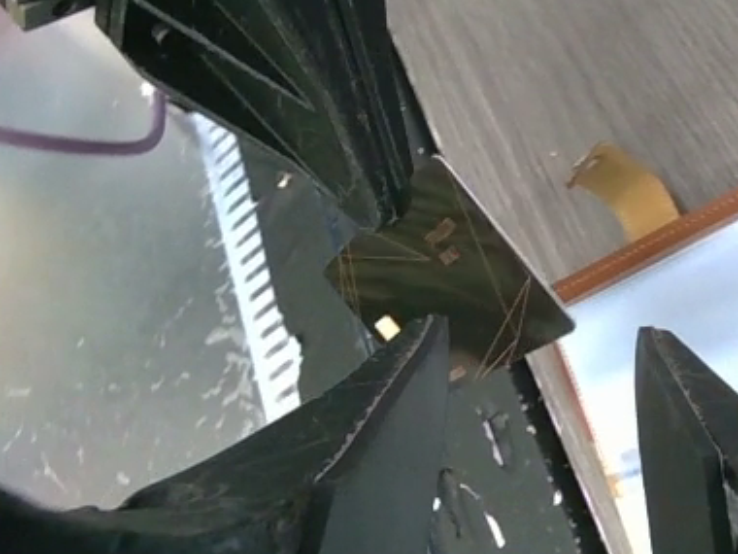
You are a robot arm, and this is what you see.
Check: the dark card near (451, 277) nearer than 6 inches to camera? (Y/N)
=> N
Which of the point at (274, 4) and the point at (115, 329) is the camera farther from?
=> That's the point at (115, 329).
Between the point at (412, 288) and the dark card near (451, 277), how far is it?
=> Close to 0.5 inches.
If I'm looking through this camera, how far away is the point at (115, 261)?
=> About 20.5 inches.
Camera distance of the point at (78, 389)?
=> The camera is 20.3 inches from the point at (78, 389).
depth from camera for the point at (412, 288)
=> It's 8.9 inches away.
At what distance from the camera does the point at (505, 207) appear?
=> About 13.7 inches.
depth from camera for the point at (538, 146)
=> Roughly 13.4 inches from the viewpoint.
